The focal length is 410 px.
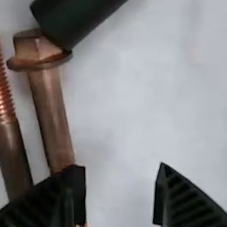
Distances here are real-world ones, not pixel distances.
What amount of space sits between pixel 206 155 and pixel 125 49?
0.049m

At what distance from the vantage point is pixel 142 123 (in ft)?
0.488

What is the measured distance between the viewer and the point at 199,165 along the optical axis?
0.501ft

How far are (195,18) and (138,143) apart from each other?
1.90 inches

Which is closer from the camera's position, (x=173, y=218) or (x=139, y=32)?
(x=173, y=218)

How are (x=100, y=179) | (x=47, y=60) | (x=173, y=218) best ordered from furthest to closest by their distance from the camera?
1. (x=100, y=179)
2. (x=47, y=60)
3. (x=173, y=218)

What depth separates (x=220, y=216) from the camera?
0.106 metres

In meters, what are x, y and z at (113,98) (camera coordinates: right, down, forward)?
(0.000, -0.005, 0.146)

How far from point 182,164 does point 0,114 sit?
69 mm

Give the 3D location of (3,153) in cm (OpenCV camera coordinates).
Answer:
(-3.9, 1.4, 14.4)

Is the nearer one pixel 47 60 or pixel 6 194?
pixel 47 60

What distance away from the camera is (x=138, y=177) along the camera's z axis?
155 millimetres

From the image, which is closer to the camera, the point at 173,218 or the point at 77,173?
the point at 173,218

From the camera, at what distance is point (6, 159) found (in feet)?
0.476

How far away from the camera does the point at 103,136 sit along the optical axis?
5.91 inches

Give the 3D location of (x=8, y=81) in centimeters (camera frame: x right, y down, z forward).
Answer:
(-3.8, -1.1, 14.6)

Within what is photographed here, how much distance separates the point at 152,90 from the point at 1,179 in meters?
0.067

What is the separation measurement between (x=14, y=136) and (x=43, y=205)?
0.128 ft

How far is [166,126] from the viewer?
149 millimetres

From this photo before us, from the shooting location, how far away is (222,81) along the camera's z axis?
0.469ft

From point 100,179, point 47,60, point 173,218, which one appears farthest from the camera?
point 100,179

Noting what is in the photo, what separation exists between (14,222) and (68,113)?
0.173ft

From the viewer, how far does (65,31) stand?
122 millimetres
